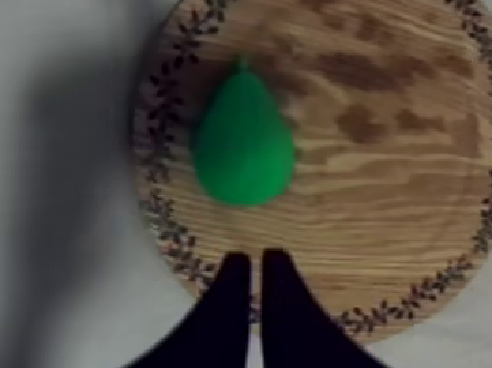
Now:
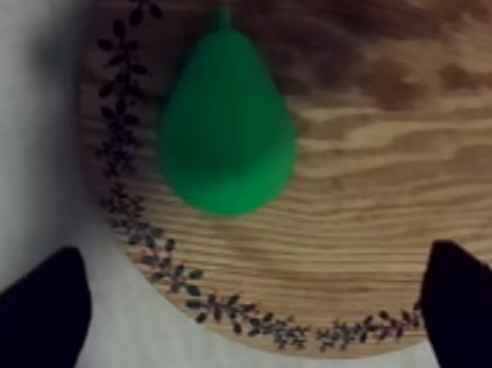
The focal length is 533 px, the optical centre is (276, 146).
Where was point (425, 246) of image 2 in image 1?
[389, 254]
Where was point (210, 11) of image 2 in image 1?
[232, 62]
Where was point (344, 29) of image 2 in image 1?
[326, 81]
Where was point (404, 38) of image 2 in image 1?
[369, 89]
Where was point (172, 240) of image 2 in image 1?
[193, 237]
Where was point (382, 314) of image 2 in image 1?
[356, 310]
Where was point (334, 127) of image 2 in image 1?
[318, 154]
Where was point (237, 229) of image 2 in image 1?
[243, 232]
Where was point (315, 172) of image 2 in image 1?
[303, 189]
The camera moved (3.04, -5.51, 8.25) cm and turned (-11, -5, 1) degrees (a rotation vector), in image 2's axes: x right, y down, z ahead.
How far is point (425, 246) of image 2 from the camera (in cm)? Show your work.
In image 1: (389, 254)
Lens distortion: too large to triangulate
Depth ~ 30.4 cm
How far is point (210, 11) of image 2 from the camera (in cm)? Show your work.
In image 1: (232, 62)
Lens distortion: small
Corrected for the turn = (232, 62) rotated by (11, 5, -1) degrees = (275, -47)
Shift in x = 275 - 210 = 65 px
Pixels from centre = 275 - 276 = -1 px
Depth = (focal length * move right - pixels from centre * move ahead) / shift = (533 * 3.04 - (-1) * 8.25) / 65 = (1620.32 - (-8.25)) / 65 = 1628.57 / 65 = 25.1 cm
